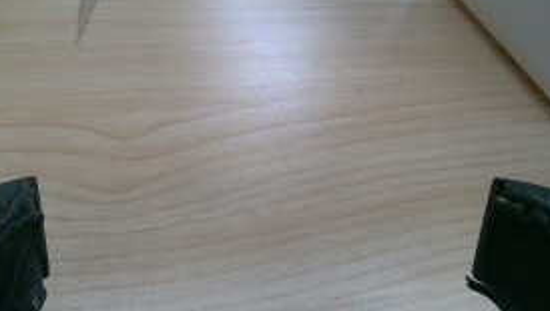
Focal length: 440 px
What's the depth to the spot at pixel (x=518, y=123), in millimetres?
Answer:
195 millimetres.
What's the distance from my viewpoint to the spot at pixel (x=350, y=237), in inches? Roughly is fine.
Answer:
6 inches.
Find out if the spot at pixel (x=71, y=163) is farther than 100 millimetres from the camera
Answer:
Yes.
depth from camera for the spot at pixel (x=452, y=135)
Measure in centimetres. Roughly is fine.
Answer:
18 centimetres.
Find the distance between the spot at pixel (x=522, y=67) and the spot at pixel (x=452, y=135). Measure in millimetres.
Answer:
63 millimetres.
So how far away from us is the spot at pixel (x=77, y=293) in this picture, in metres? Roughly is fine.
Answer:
0.11 metres.
